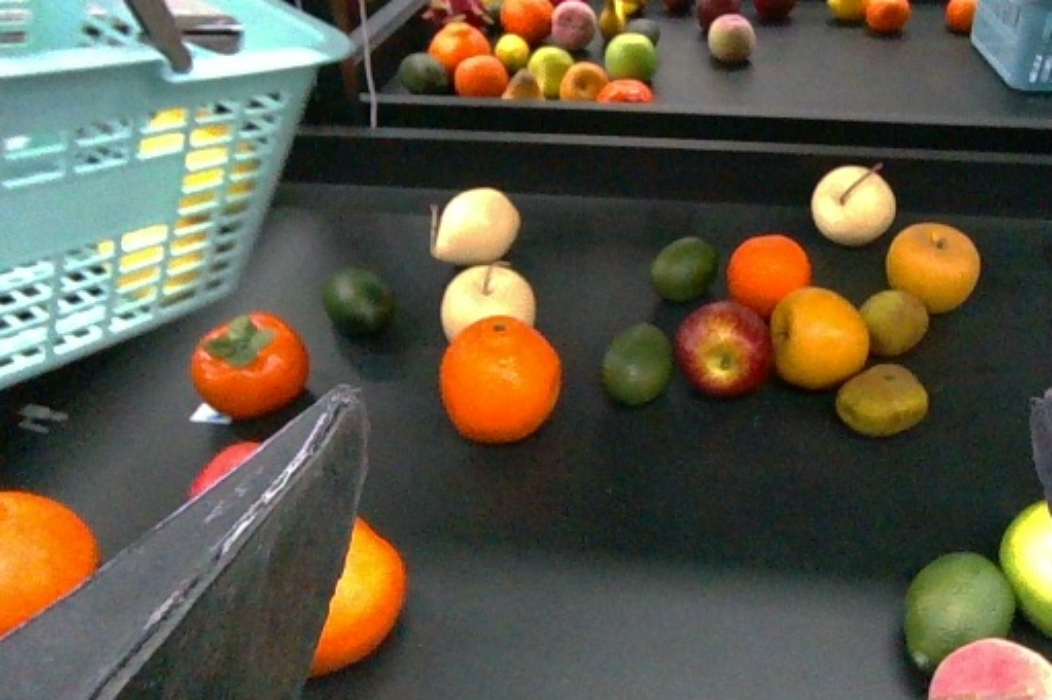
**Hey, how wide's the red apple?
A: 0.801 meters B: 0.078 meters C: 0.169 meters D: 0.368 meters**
B

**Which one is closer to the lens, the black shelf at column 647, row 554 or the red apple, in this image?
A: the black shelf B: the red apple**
A

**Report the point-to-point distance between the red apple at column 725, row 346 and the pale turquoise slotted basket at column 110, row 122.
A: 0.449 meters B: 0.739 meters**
A

